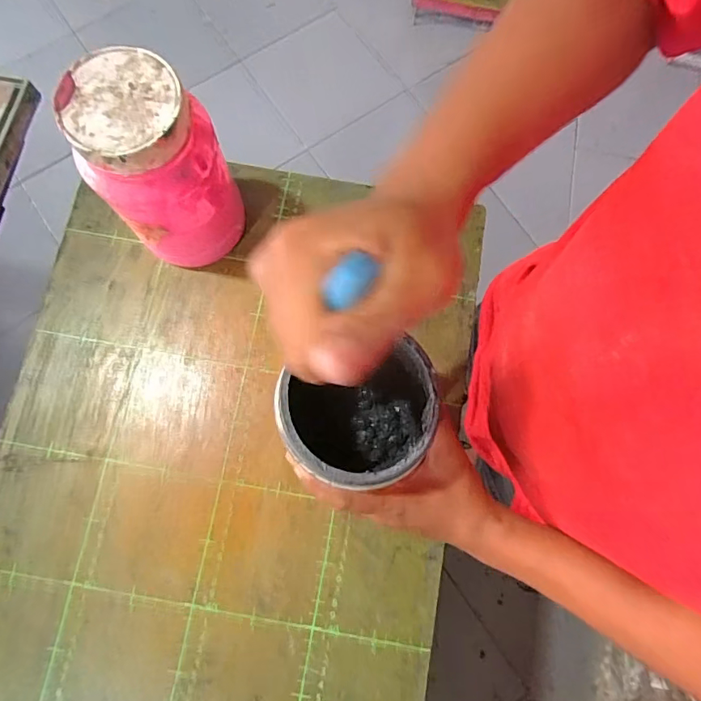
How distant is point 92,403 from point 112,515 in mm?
97

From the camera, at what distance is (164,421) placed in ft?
1.37

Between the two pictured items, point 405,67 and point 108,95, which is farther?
point 405,67

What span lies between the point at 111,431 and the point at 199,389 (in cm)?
8.1

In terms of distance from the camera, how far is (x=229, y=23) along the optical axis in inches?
60.45

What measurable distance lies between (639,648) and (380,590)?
185mm

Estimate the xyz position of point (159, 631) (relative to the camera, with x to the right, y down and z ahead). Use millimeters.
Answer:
(-156, 229, 385)

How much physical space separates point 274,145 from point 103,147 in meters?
1.64

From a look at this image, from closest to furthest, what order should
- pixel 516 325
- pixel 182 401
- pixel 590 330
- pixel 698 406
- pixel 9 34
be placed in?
pixel 698 406, pixel 590 330, pixel 516 325, pixel 182 401, pixel 9 34

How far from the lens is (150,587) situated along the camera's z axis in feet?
1.29

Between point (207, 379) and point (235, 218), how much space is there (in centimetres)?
14.7

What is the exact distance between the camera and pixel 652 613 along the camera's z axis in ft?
0.98

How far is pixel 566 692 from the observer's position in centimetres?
121.3

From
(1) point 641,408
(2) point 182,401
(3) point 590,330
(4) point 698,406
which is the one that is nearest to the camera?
(4) point 698,406

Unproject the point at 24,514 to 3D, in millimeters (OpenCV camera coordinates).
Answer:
(-274, 138, 397)

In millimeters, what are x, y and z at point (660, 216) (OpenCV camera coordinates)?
(157, -68, 240)

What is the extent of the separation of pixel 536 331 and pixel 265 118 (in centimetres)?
166.5

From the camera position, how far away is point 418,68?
1.74m

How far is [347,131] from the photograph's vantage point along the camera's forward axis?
153.1 centimetres

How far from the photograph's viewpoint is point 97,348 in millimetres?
429

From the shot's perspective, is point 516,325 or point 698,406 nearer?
point 698,406

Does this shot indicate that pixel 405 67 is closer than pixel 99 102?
No

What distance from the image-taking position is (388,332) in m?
0.15
